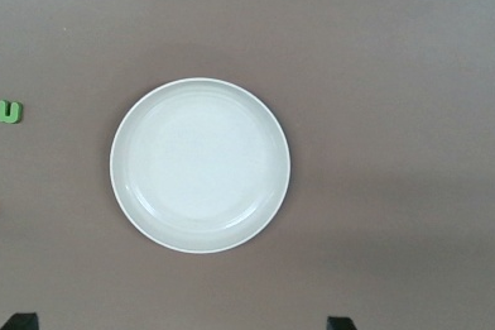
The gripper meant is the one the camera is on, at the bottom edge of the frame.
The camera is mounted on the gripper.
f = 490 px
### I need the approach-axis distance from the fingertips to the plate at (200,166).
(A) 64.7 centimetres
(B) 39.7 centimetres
(B)

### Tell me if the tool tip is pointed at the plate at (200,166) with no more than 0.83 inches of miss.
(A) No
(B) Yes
(B)

